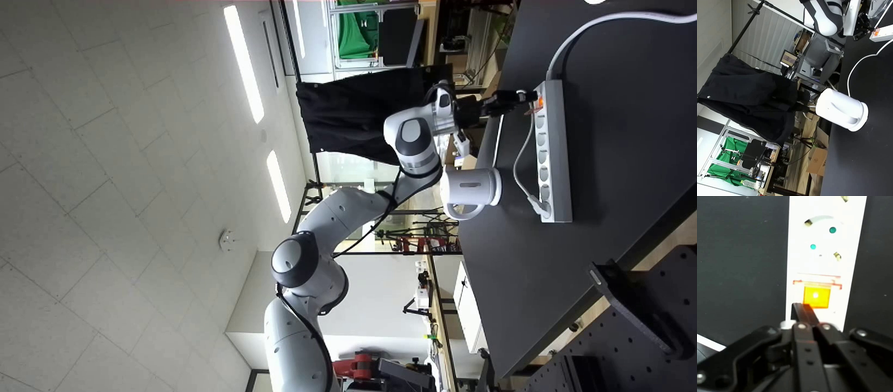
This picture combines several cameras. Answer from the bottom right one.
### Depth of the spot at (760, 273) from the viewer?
About 22.0 centimeters.

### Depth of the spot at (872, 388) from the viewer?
About 7.8 centimeters.

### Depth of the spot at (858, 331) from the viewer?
About 12.9 centimeters.

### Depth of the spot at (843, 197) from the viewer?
About 16.0 centimeters.

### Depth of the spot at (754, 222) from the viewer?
About 19.9 centimeters.

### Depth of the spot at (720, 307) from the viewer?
About 24.8 centimeters.

